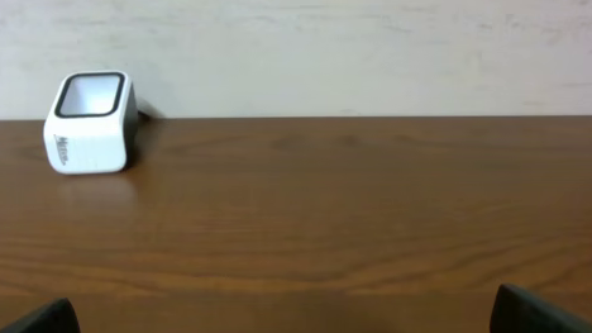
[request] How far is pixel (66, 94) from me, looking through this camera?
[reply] Approximately 18.5 inches.
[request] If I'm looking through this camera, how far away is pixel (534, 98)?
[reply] Approximately 24.3 inches.
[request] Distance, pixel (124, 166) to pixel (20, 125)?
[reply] It comes to 8.9 inches.
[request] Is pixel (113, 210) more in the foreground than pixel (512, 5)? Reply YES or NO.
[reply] YES
